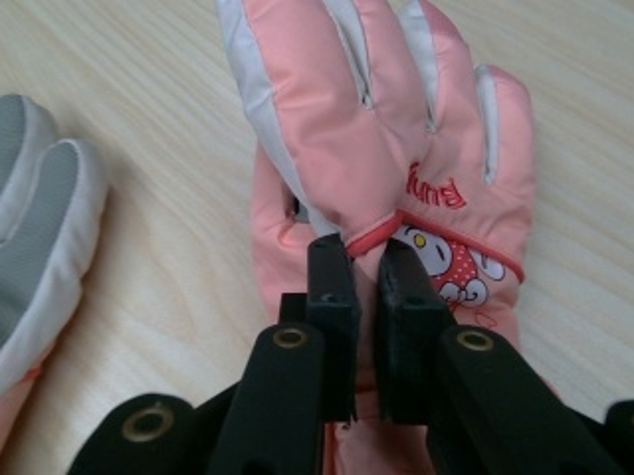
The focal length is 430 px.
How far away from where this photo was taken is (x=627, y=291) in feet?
0.514

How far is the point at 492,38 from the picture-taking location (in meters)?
0.201

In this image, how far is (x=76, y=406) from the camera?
0.154 metres

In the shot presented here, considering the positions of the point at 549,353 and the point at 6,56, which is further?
the point at 6,56

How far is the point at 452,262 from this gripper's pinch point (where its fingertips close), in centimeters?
2.8

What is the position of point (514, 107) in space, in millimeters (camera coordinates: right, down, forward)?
(63, -42, 138)

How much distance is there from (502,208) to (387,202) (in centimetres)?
5.0

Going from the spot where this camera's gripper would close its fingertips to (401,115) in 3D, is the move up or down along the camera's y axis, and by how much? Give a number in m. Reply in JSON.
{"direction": "up", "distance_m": 0.034}

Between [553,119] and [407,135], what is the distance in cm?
12.1

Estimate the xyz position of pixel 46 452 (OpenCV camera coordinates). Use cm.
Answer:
(-9.5, 7.5, 14.9)

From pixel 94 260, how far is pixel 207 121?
0.077 m

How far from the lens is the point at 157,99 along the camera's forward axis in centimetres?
20.0

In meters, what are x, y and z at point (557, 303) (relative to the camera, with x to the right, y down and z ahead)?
(0.088, 0.024, 0.157)

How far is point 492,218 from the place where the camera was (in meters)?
0.122

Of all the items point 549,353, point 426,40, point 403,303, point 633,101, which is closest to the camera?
point 403,303

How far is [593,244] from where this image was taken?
0.164 meters

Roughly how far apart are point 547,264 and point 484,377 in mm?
120

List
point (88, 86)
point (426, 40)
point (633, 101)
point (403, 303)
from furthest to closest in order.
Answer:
point (88, 86) → point (633, 101) → point (426, 40) → point (403, 303)

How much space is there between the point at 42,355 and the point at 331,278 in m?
0.123

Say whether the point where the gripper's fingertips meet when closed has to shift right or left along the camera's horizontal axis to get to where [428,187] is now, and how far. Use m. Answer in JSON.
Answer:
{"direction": "right", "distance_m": 0.023}

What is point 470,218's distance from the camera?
12.0 cm

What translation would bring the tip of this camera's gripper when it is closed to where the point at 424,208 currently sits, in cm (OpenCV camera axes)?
(2.1, -1.4, 0.4)

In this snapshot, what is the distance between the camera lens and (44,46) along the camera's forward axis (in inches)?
8.44

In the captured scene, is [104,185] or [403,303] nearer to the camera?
[403,303]

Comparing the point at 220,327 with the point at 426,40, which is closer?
the point at 426,40

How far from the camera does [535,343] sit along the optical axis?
153 millimetres

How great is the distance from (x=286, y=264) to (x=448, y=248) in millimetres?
43
